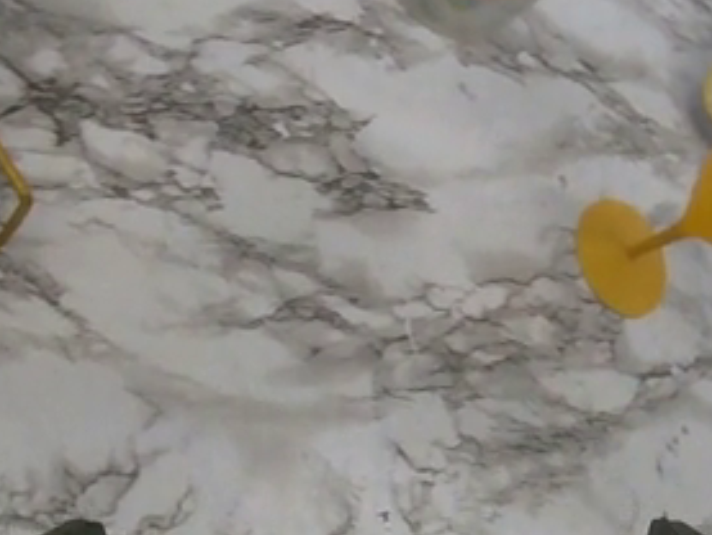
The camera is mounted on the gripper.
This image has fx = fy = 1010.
Query: Along the viewing direction, how far away is point (481, 343) (mm)? Just the number.
Result: 535
Query: Along the viewing direction, how far away is point (574, 327) (mm)? Just the number.
Result: 575
Query: From the camera, how far is point (445, 186) (mm)? Just the number.
Result: 559
Query: Point (574, 327) and point (196, 124): distance (mm)? Just the number.
Result: 238
Query: Let me know whether point (623, 237) is farther from the camera than 400 millimeters.
Result: Yes
Query: Distance from point (445, 186) to point (623, 237) (mm)? Just the number.
Result: 131
